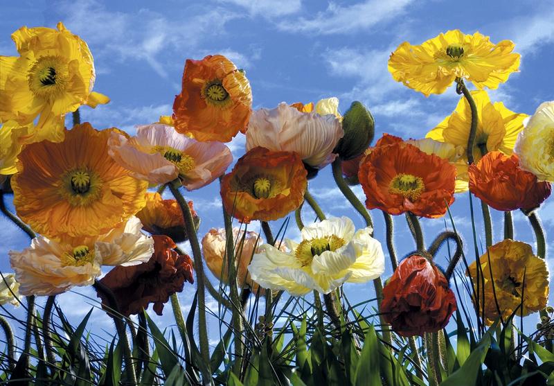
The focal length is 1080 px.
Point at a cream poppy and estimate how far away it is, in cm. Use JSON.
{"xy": [320, 258], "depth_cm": 56.3}
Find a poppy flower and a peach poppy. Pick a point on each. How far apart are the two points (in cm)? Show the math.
Poppy flower: pixel (77, 258), depth ≈ 61.5 cm
Peach poppy: pixel (75, 186), depth ≈ 62.1 cm
Offset across the image ≈ 4.1 cm
Depth offset = 62.1 − 61.5 = 0.6 cm
Straight-line distance = √(offset across the image² + depth offset²) = √(4.1² + 0.6²) = 4.1 cm
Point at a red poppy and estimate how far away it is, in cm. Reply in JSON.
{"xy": [149, 279], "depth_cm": 64.1}
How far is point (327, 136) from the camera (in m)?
0.62
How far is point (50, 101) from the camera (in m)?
0.64
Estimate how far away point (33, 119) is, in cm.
63.9
